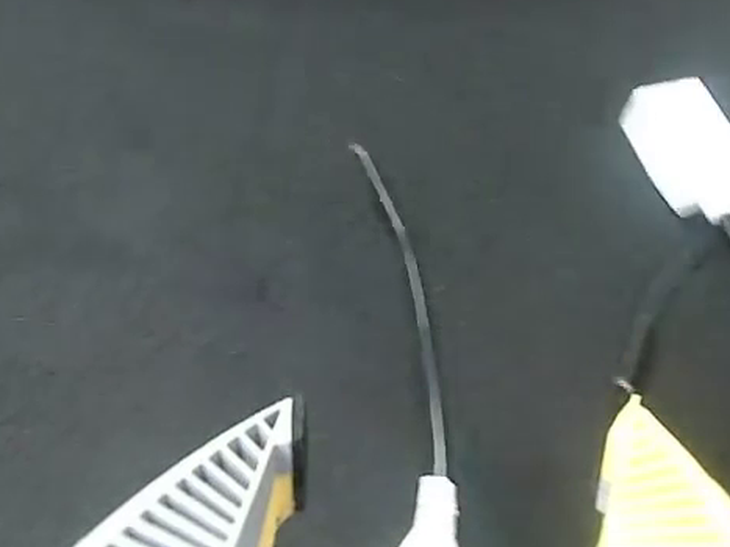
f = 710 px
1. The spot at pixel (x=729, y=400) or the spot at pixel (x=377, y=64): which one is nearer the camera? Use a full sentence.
Looking at the spot at pixel (x=729, y=400) and the spot at pixel (x=377, y=64), what sits nearer the lens is the spot at pixel (x=729, y=400).
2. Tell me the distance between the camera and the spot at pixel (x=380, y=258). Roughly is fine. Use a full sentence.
The depth of the spot at pixel (x=380, y=258) is 10 inches.
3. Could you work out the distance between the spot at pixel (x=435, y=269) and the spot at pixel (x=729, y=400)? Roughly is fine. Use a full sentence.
The spot at pixel (x=729, y=400) lies at a distance from the spot at pixel (x=435, y=269) of about 4 inches.
